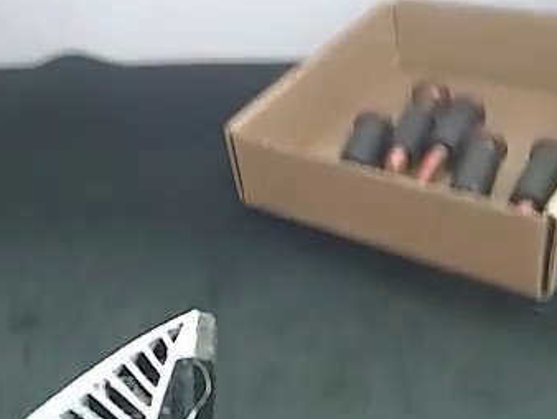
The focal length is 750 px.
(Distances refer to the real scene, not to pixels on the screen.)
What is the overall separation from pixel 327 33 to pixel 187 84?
0.313ft

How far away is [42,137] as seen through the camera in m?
0.460

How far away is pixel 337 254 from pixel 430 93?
11.9cm

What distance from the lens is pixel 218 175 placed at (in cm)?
39.6

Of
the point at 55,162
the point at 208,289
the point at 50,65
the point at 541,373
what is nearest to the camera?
the point at 541,373

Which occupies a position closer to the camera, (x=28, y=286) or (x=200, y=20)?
(x=28, y=286)

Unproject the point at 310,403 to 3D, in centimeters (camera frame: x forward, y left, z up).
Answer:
(26.9, -1.1, -6.9)

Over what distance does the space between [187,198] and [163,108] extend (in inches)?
4.03

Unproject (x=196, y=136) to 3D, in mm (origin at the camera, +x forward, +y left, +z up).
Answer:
(431, 47, 42)

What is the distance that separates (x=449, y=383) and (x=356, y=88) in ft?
0.690

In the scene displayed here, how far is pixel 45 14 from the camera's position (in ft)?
1.690

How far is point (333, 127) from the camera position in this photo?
0.414m

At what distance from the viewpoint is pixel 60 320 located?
1.081 feet

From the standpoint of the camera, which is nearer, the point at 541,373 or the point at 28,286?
the point at 541,373

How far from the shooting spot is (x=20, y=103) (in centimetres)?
50.5

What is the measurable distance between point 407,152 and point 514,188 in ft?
0.177

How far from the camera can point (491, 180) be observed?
0.348m

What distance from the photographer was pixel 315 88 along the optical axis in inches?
15.74

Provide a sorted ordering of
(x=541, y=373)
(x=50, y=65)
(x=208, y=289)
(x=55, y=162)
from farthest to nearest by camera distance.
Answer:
(x=50, y=65)
(x=55, y=162)
(x=208, y=289)
(x=541, y=373)

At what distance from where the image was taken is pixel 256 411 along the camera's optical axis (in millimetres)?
270

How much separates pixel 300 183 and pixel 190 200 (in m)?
0.075

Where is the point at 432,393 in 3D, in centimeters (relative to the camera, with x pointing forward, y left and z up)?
(26.3, -5.3, -6.4)

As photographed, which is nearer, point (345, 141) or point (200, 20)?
point (345, 141)
